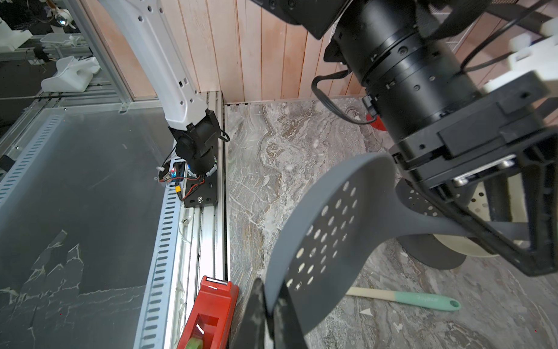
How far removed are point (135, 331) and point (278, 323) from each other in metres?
0.38

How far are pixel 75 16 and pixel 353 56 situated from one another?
645 mm

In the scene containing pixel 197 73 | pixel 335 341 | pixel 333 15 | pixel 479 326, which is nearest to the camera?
pixel 333 15

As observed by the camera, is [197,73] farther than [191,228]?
Yes

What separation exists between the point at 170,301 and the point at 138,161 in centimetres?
33.1

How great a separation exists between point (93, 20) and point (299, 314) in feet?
2.37

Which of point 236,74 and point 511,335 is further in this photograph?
point 236,74

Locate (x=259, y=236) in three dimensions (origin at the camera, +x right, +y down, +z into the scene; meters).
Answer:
(-0.040, 0.118, 0.411)

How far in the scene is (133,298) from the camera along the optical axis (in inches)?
13.20

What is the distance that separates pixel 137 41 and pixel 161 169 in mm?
293

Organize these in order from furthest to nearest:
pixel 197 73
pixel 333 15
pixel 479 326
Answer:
pixel 197 73
pixel 479 326
pixel 333 15

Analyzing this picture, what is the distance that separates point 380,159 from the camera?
10.6 cm

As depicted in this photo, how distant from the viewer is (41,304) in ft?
1.05

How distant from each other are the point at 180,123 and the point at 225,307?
28.4 cm

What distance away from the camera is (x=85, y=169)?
1.569 ft

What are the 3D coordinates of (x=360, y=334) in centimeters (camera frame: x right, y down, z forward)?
(12.7, 23.5, 32.6)

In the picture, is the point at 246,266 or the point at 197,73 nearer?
the point at 246,266

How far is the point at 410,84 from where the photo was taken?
0.15 m

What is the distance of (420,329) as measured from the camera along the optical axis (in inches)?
13.20

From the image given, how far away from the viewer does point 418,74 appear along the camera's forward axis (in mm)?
146

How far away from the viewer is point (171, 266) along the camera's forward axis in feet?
1.21

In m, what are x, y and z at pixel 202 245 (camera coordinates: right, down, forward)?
(-0.153, 0.131, 0.399)

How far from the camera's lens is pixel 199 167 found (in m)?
0.45
